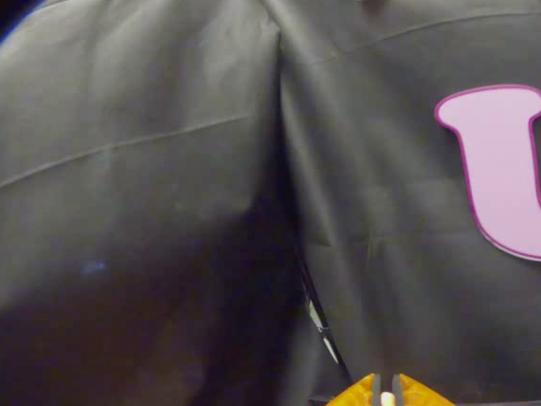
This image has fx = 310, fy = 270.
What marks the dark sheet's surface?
It has creases and folds running across it.
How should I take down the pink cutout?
Hold it by its edges and peel it away gently so it doesn't bend or tear.
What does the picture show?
A dark, creased sheet hangs in folds, with a pink letter-like cutout at the right and orange gripper fingers at the bottom.
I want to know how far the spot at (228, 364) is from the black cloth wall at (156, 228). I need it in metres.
0.210 m
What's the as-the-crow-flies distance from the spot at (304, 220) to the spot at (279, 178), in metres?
0.077 m
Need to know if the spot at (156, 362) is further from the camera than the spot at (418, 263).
No
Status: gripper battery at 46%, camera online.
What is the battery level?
46%
